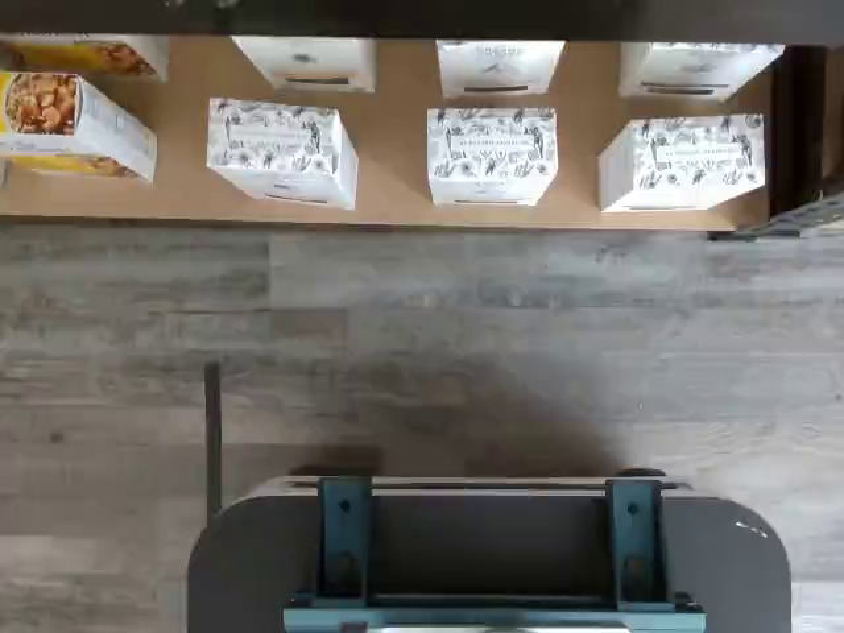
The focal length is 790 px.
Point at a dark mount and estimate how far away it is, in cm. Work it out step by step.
Pixel: (488, 554)
Endpoints: (191, 551), (785, 551)
Size in the image = 785 - 191 = 594 px
Real size ≈ 49.5 cm
Depth = focal length × real size / size in the image = 790 × 49.5 / 594 = 65.8 cm
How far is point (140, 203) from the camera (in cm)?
91.7
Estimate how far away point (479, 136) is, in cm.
76.7
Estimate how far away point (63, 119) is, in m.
0.722
